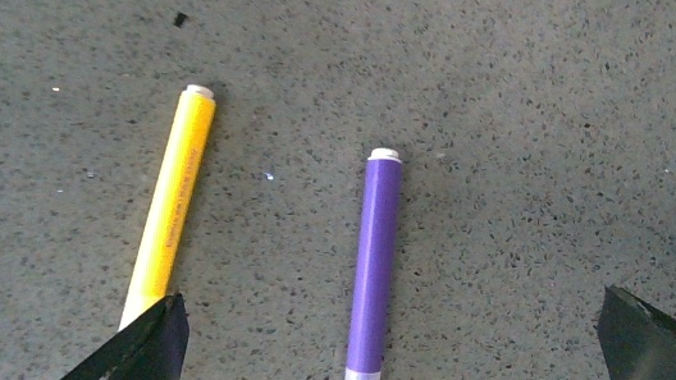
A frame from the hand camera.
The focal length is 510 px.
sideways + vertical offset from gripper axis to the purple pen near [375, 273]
Shift 0.8 centimetres to the right and 6.8 centimetres down.
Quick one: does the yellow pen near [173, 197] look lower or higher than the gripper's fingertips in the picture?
The yellow pen near [173, 197] is higher in the picture.
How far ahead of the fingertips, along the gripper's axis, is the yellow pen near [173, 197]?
Looks like 12.1 centimetres.
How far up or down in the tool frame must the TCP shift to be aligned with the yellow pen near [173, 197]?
You'd move 4.2 centimetres down.
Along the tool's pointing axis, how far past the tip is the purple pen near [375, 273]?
The purple pen near [375, 273]: 10.0 centimetres.
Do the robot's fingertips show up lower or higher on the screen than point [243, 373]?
In the shot, the robot's fingertips appear higher than point [243, 373].
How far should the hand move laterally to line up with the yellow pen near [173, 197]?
Roughly 8.2 centimetres to the left.
